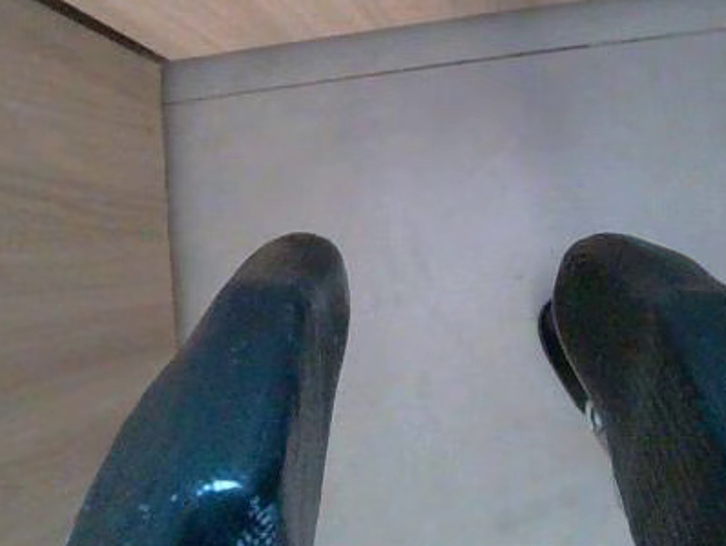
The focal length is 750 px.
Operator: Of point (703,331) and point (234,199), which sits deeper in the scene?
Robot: Point (234,199)
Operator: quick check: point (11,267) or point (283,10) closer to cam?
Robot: Point (11,267)
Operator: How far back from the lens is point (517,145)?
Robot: 26.3 inches
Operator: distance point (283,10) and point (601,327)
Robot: 22.3 inches
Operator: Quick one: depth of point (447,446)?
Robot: 27.5 inches
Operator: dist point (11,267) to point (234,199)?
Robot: 10.0 inches
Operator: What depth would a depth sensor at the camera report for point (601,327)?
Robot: 3.4 inches
